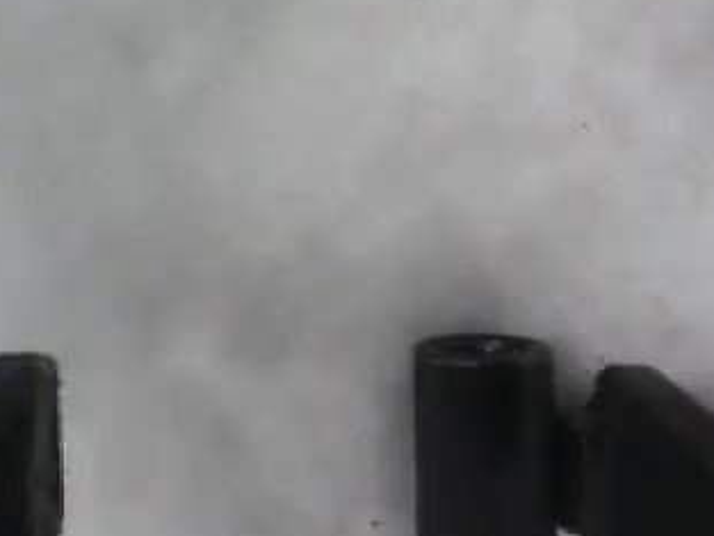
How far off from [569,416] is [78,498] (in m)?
0.068

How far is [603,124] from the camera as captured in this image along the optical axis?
161 mm

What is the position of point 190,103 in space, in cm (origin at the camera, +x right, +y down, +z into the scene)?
(-2.2, -2.2, 14.8)

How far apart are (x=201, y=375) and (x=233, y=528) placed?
21 millimetres

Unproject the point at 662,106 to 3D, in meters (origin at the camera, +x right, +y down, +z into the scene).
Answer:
(0.044, -0.023, 0.163)

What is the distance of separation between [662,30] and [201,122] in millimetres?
68

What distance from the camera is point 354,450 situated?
0.520 ft

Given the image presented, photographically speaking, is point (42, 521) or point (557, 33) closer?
point (42, 521)

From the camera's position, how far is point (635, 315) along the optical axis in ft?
0.542

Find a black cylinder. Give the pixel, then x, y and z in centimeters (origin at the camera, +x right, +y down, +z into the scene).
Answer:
[489, 486], at (1.7, 2.7, 14.7)

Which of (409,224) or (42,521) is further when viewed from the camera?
(409,224)

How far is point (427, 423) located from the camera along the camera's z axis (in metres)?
0.148

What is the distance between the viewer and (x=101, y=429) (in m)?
0.150

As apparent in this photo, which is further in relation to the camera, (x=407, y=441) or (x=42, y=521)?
(x=407, y=441)

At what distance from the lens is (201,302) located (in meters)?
0.151

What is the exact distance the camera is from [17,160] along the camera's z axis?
0.144 meters

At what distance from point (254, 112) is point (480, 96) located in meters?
0.032

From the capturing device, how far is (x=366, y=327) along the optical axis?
157 mm
